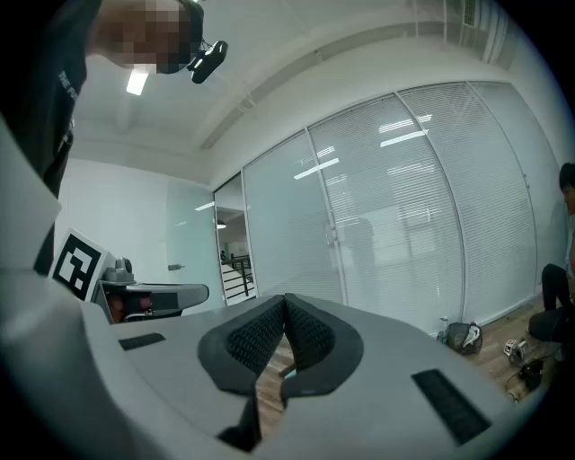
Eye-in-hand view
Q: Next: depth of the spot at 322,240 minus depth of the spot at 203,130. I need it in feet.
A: -2.7 feet
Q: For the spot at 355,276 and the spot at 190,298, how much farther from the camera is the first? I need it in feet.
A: 3.3 feet
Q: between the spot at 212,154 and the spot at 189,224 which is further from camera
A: the spot at 212,154
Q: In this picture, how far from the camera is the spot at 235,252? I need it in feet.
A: 7.5 feet
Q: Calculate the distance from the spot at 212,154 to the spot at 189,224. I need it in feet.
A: 5.5 feet
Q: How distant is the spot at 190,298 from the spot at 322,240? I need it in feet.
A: 4.1 feet
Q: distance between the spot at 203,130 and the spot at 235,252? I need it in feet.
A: 8.2 feet
